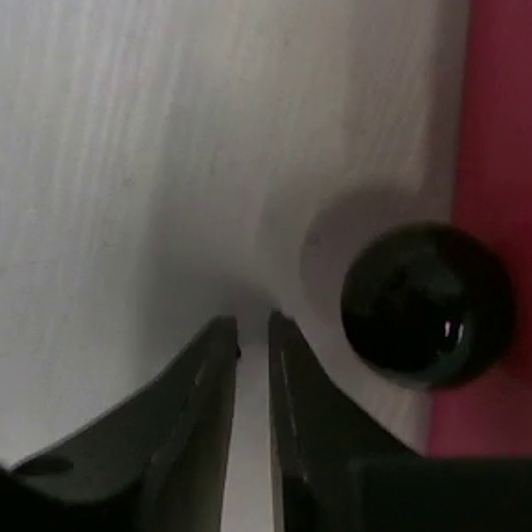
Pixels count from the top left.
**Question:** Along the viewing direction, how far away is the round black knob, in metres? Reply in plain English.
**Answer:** From the viewpoint of this photo, the round black knob is 0.119 metres away.

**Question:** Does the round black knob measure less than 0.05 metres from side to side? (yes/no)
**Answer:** yes

